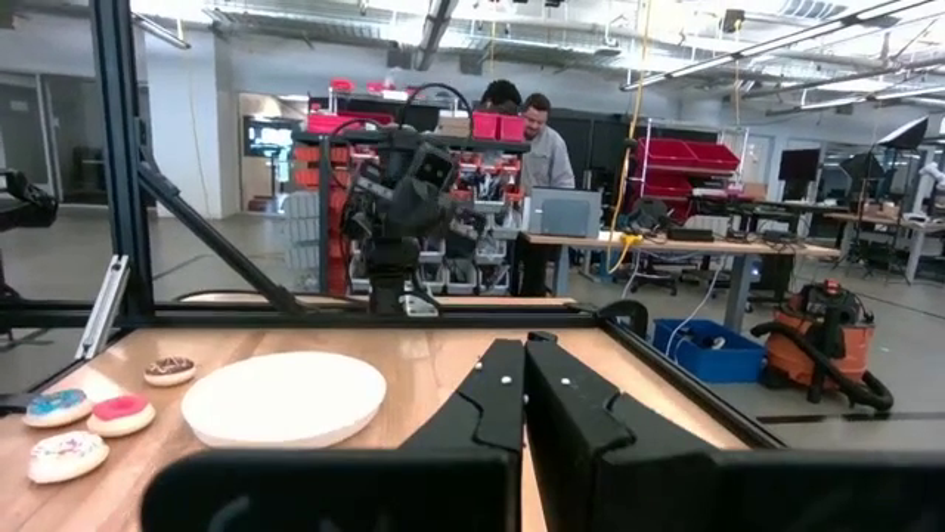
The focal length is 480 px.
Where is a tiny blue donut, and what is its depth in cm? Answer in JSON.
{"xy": [53, 401], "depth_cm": 45.2}
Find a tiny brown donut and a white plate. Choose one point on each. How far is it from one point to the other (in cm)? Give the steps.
Tiny brown donut: at (172, 370), depth ≈ 55.3 cm
White plate: at (287, 399), depth ≈ 49.6 cm
Gap in the image plane ≈ 16.0 cm
Depth gap = 55.3 - 49.6 = 5.7 cm
Straight-line distance = √(gap in the image plane² + depth gap²) = √(16.0² + 5.7²) = 17.0 cm
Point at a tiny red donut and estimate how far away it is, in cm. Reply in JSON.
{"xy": [123, 405], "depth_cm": 44.7}
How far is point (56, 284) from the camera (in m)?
2.84
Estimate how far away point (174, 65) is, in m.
4.70
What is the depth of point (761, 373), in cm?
238.6
